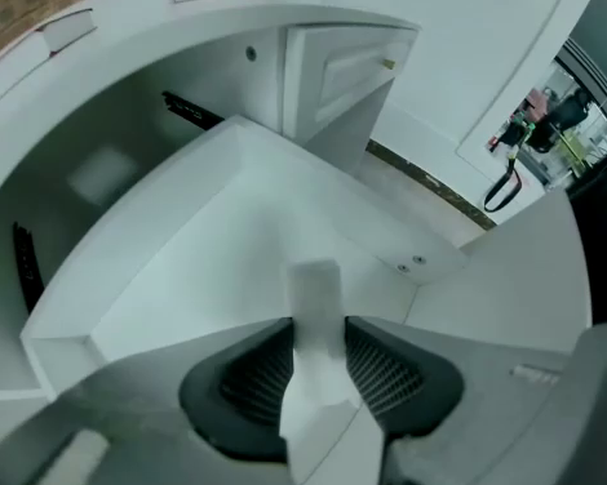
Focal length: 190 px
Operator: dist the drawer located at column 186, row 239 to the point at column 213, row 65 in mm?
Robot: about 215 millimetres
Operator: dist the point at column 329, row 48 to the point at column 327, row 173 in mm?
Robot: about 141 millimetres
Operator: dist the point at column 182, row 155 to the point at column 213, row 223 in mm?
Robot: about 88 millimetres
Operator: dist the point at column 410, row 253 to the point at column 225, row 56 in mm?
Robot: about 296 millimetres
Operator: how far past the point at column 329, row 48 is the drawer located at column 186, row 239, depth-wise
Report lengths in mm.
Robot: about 71 millimetres
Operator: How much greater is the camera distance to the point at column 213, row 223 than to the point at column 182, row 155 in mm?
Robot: about 56 millimetres
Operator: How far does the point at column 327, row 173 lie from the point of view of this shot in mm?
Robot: about 177 millimetres
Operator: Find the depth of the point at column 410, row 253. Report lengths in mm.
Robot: about 187 millimetres
